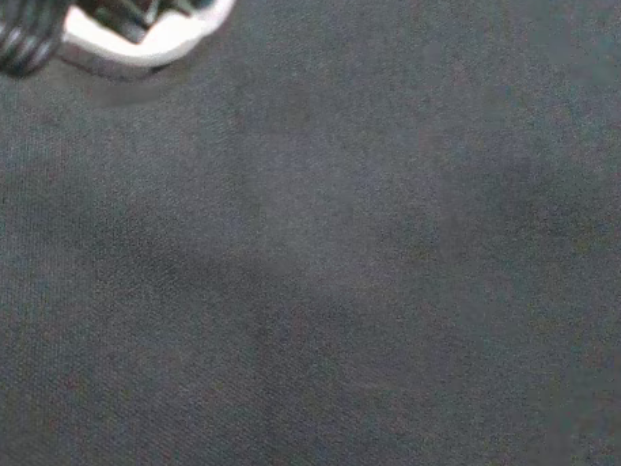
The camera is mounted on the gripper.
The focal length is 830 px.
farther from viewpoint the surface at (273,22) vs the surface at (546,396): surface at (273,22)
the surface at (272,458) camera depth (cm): 17.0
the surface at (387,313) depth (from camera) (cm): 19.2
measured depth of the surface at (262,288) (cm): 18.8
